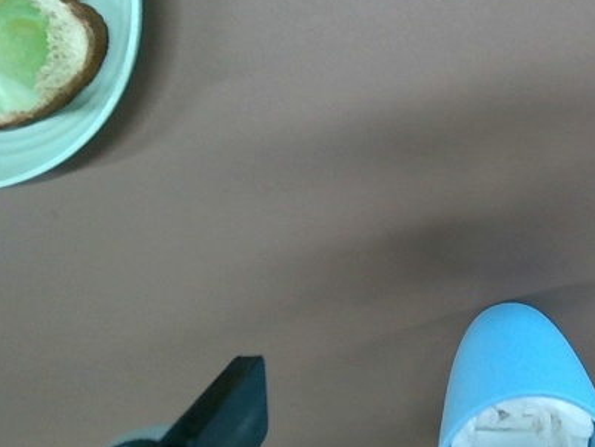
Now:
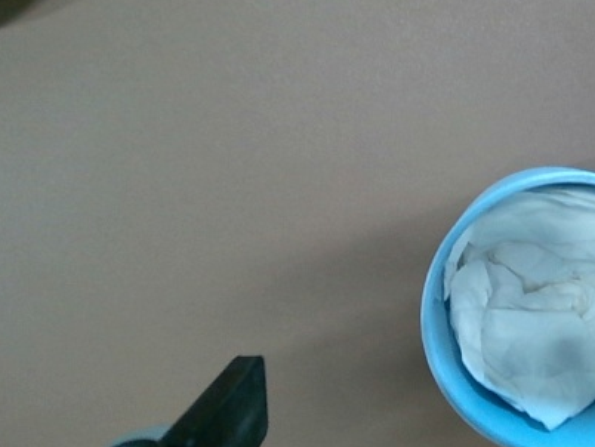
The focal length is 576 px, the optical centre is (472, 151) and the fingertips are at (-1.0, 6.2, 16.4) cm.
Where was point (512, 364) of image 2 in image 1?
out of view
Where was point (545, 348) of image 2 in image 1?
out of view
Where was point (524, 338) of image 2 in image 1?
out of view
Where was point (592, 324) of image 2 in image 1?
[544, 439]
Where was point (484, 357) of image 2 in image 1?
out of view
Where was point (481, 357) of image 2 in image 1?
out of view
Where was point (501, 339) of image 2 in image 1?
out of view
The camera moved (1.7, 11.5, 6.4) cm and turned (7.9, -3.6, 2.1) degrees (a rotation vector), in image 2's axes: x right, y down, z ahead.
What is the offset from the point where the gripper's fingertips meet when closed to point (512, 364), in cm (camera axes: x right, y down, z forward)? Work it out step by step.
Match in image 1: out of view, so can't triangulate
Estimated depth ≈ 17.4 cm
Right of the camera = (x - centre x) * depth / focal length = (512 - 472) * 17.4 / 576 = 1.2 cm
Down from the camera = (y - centre y) * depth / focal length = (364 - 151) * 17.4 / 576 = 6.4 cm
From the fingertips = (right, down, depth) - fingertips = (1.2, 6.4, 17.4) - (-1.0, 6.2, 16.4) = (2.2, 0.2, 1.0) cm
If I closed now, would that point be between the fingertips? maybe
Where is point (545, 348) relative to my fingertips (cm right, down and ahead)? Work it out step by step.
Match in image 1: out of view, so can't triangulate
Estimated depth ≈ 17.7 cm
Right of the camera = (x - centre x) * depth / focal length = (545 - 472) * 17.7 / 576 = 2.2 cm
Down from the camera = (y - centre y) * depth / focal length = (348 - 151) * 17.7 / 576 = 6.1 cm
From the fingertips = (right, down, depth) - fingertips = (2.2, 6.1, 17.7) - (-1.0, 6.2, 16.4) = (3.2, -0.1, 1.3) cm
If I closed now, would that point be between the fingertips? maybe
